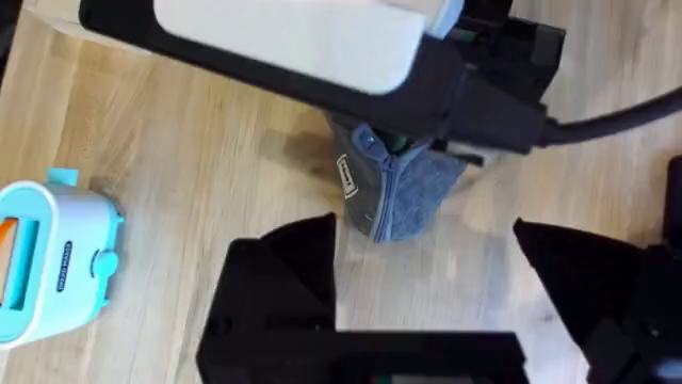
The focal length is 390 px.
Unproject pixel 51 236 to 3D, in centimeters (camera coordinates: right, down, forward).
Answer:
(-23.1, 3.3, 31.3)

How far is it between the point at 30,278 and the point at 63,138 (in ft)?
0.59

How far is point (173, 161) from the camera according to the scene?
40.8 centimetres

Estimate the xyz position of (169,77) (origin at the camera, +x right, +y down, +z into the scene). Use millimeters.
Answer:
(-182, -128, 420)

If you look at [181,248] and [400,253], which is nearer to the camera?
[400,253]

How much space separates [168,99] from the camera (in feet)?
1.37

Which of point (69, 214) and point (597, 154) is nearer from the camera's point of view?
point (69, 214)

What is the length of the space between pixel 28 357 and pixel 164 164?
0.24 meters

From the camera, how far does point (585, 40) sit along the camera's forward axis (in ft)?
1.24

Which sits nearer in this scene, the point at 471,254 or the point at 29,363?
the point at 471,254

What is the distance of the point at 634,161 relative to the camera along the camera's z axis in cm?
36.0

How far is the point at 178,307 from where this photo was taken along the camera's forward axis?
1.282ft

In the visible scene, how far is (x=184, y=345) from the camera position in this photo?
15.19 inches

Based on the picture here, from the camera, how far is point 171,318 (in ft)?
1.28

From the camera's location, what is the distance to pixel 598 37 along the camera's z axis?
0.38 metres

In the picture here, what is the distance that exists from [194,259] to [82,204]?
0.365ft

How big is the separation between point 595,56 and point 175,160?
43.2 centimetres
